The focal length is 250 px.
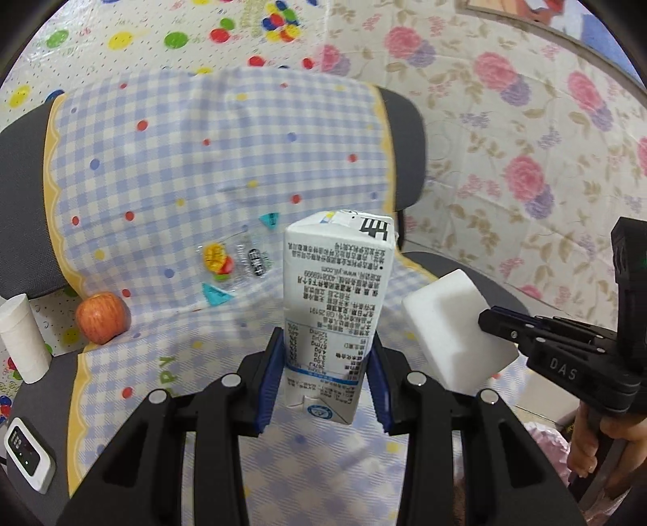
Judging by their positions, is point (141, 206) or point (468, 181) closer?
point (141, 206)

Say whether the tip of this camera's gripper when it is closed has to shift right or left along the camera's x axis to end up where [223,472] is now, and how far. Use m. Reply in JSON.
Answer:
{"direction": "left", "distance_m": 0.022}

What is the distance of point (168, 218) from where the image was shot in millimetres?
267

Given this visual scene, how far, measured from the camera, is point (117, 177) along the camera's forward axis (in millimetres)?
208

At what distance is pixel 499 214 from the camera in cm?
48.9

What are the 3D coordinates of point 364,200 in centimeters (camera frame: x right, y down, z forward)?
(7.8, -13.3, 44.2)

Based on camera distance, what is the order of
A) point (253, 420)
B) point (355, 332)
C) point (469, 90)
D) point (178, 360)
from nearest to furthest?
point (253, 420) < point (355, 332) < point (178, 360) < point (469, 90)

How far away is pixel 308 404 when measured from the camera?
0.12 meters

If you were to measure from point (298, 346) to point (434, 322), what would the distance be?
135mm

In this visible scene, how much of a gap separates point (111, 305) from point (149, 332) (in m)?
0.07

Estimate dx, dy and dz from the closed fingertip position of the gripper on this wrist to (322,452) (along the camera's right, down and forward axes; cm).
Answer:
(0.0, 10.6, 2.9)

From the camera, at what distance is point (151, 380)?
7.97 inches

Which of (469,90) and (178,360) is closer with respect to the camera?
(178,360)

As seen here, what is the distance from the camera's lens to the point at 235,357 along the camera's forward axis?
0.785 ft

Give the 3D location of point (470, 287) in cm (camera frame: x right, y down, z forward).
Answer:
(13.3, 1.3, 19.7)

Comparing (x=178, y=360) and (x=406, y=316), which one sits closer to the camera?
(x=406, y=316)

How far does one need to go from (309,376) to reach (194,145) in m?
0.30

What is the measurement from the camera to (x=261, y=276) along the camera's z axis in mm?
382

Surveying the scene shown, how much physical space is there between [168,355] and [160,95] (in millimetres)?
322

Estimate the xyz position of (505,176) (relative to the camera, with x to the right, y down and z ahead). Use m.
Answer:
(0.434, -0.230, 0.443)

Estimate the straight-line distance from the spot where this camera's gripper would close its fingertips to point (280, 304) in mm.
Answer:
203

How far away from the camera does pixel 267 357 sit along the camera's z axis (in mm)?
90

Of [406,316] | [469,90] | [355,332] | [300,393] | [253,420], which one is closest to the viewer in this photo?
[253,420]

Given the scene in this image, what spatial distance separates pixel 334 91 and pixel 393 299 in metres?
0.37

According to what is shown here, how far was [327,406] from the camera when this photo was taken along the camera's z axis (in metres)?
0.12

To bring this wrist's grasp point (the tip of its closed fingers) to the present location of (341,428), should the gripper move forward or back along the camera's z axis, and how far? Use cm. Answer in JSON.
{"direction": "forward", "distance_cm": 5.0}

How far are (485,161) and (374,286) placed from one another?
1.954ft
